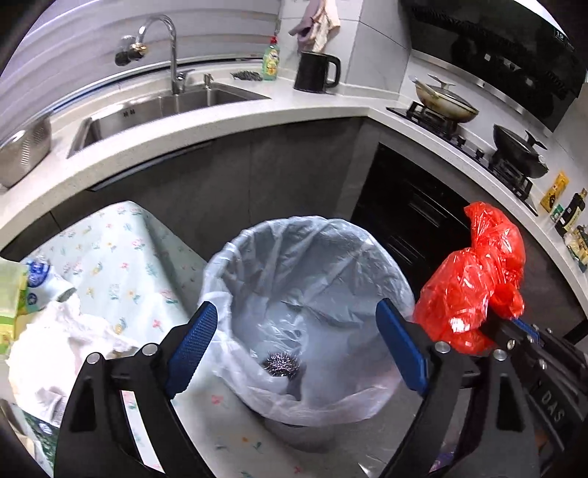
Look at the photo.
Input: For this image, determine the depth of the floral cloth at pixel 121,265. No need to be exact.
Output: 225mm
Input: The sink at pixel 146,110 — depth? No need to be exact.
Output: 610mm
Input: What's the range from the camera to the black kettle at pixel 315,72? No need to be exact.
Output: 665mm
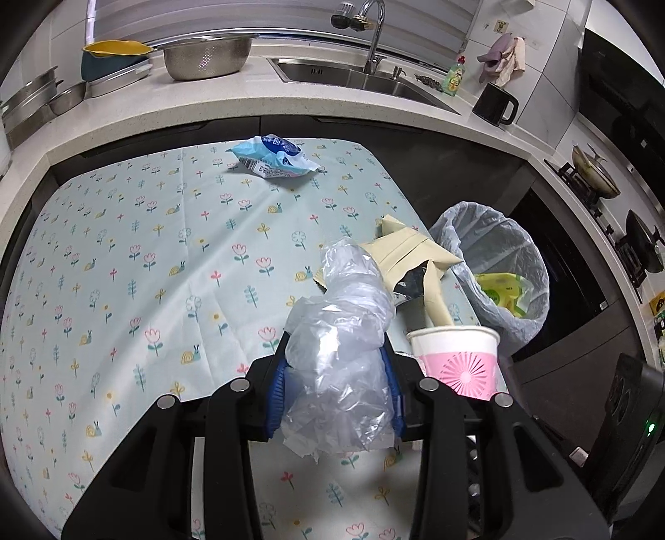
Input: For this image, determine the depth of the kitchen counter at pixel 249,100. No need to be exact.
Output: 379mm
Input: The blue snack wrapper at pixel 274,158 — depth? No need to be exact.
Output: 313mm
Input: What's the range from the camera to the sink at pixel 366,79? No need to be exact.
Output: 790mm
